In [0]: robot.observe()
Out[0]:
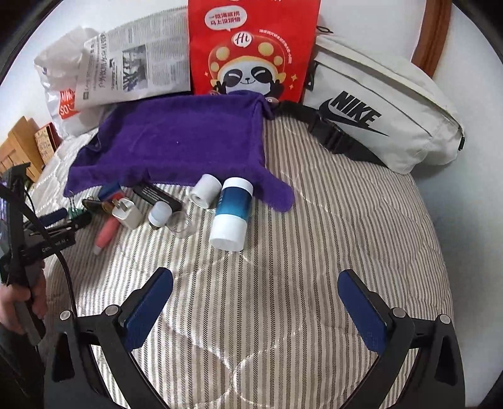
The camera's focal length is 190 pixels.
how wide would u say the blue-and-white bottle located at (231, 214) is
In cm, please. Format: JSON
{"estimate_cm": 3.4}

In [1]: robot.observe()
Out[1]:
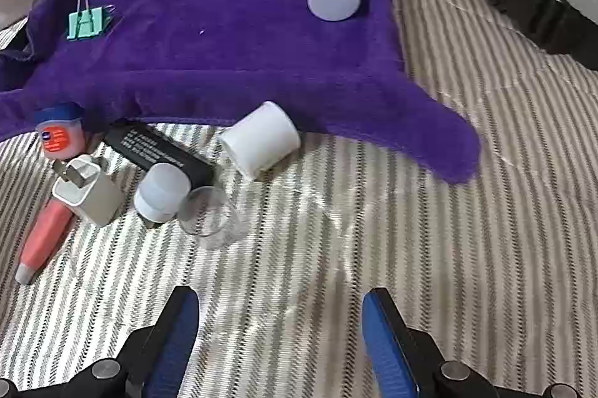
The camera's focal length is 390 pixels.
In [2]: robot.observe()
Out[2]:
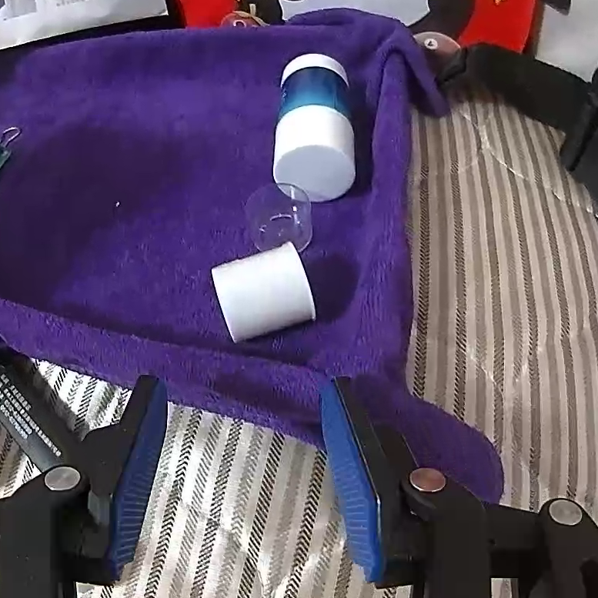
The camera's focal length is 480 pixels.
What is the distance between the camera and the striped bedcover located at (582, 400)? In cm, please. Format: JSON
{"estimate_cm": 14.3}

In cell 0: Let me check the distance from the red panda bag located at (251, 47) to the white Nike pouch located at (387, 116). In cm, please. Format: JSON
{"estimate_cm": 26.4}

